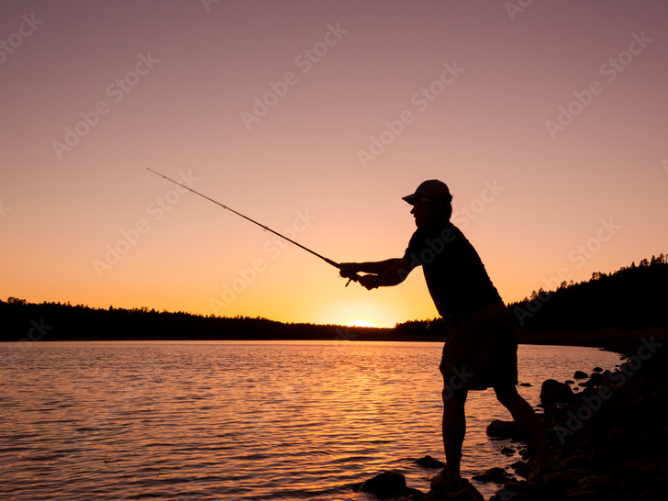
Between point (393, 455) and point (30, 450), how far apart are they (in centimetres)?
629

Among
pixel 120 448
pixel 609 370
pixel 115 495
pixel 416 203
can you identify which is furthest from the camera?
pixel 609 370

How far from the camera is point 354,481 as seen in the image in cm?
783

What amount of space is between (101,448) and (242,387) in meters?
13.7

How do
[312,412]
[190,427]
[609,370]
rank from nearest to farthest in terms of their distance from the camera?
[190,427]
[312,412]
[609,370]

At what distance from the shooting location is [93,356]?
5388 centimetres

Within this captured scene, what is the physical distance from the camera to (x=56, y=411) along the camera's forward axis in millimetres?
15236

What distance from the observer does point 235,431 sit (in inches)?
483

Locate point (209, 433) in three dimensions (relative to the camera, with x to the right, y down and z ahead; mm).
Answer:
(-2574, 3812, 11964)

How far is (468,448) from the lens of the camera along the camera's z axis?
10013mm

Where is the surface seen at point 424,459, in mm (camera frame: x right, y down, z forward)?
(1396, 3227, 8805)

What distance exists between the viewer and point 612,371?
84.5 ft

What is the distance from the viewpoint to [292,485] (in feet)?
25.0

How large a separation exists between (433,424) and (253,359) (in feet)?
140

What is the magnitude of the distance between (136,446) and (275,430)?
3.04 meters

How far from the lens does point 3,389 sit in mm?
21080

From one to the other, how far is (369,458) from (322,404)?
878cm

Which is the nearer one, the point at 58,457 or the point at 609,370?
the point at 58,457

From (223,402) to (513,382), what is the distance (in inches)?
563

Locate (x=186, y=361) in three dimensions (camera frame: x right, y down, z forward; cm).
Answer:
(-1190, 908, 4681)

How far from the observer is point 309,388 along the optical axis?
24.2m

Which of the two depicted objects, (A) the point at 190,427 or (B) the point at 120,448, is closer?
(B) the point at 120,448

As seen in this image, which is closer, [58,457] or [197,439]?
[58,457]
